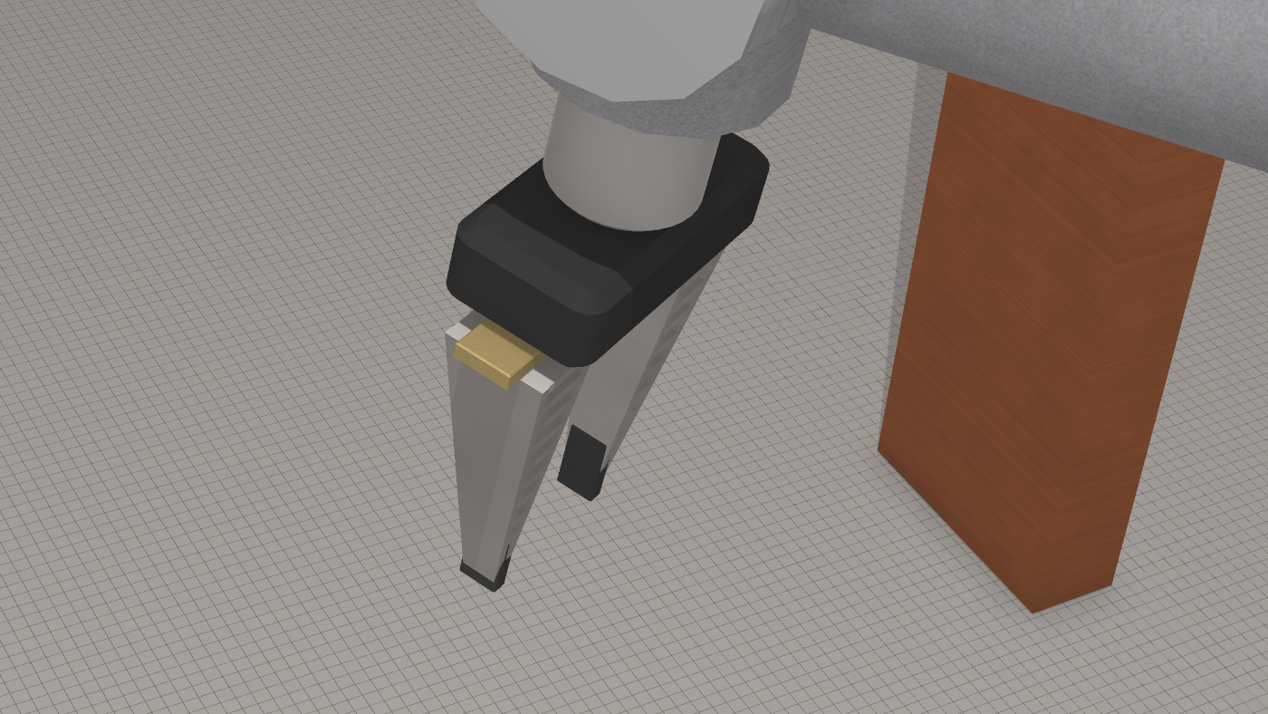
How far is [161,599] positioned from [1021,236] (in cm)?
81.8

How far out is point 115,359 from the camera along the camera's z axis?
2618mm

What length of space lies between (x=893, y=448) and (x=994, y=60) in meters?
1.946

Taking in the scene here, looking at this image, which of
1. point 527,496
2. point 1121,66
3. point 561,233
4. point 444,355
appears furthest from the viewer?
point 444,355

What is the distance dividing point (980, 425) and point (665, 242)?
1.693 meters

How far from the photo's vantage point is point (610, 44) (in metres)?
0.683

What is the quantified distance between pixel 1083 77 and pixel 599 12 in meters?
0.127

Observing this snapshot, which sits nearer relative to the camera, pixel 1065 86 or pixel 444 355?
pixel 1065 86

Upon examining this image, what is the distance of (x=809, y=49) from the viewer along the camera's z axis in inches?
126.10

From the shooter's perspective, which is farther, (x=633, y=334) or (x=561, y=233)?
(x=633, y=334)

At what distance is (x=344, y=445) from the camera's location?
2545 millimetres

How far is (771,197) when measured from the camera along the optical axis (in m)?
2.943

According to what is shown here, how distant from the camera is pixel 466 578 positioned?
2.413 m

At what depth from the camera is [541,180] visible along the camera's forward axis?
0.778 meters

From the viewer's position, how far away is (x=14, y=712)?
87.95 inches

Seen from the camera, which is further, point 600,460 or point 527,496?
point 600,460

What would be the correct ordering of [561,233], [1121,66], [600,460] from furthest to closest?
[600,460], [561,233], [1121,66]

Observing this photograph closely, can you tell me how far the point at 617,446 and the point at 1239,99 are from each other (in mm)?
328

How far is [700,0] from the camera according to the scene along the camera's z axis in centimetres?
66.0

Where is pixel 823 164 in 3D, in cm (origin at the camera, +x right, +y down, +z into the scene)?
(21.4, -21.7, 300.6)

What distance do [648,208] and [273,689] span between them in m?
1.586

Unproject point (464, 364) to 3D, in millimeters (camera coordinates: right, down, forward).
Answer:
(-50, 2, 782)

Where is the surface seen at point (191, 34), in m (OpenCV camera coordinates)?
(-0.515, -0.375, 3.106)
